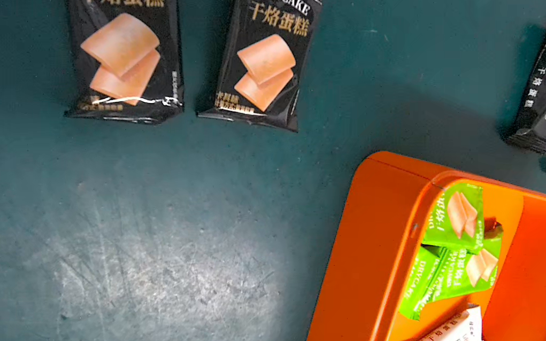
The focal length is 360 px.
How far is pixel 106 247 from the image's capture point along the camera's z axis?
17.0 centimetres

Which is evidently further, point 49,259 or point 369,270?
point 369,270

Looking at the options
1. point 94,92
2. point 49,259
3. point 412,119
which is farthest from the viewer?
point 412,119

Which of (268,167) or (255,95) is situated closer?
(255,95)

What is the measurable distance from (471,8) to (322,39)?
0.357ft

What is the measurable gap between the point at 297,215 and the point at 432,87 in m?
0.12

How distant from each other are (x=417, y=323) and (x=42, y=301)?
9.96 inches

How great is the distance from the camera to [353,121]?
0.701 ft

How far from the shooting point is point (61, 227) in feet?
0.53

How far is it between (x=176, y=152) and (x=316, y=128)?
0.08 metres

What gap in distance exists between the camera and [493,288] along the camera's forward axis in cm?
30.9

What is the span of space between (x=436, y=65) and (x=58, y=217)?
8.86 inches

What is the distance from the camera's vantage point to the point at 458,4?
0.23m

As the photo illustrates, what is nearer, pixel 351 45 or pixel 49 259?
pixel 49 259

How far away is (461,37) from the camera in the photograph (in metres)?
0.23

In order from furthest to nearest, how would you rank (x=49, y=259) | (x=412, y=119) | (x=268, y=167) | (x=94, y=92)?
(x=412, y=119) > (x=268, y=167) > (x=49, y=259) > (x=94, y=92)

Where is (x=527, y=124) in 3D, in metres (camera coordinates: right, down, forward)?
(0.185, -0.031, 0.266)

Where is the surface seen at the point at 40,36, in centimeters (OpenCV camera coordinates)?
(-9.2, -4.9, 14.3)

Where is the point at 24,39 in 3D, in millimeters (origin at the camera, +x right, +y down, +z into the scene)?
(-97, -47, 141)

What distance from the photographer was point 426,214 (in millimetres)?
174

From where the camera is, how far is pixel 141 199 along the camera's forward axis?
0.17 m

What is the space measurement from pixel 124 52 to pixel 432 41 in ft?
0.58

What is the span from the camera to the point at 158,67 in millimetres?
148
